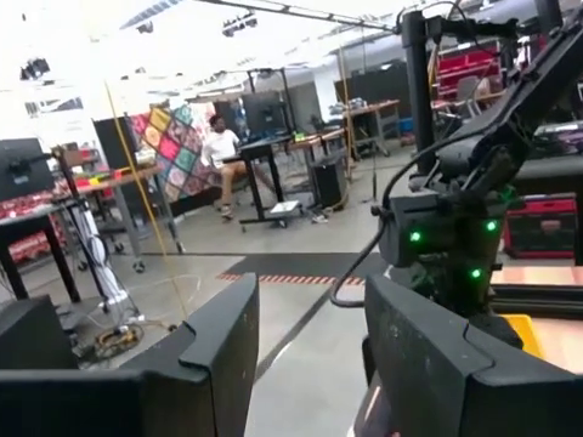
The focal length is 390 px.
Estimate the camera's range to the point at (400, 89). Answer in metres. 5.489
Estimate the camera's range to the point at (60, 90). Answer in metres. 4.912
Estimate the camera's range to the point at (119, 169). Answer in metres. 4.055
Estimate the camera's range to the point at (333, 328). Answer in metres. 2.240
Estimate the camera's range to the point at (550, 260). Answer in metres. 2.326
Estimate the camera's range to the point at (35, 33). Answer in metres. 4.614
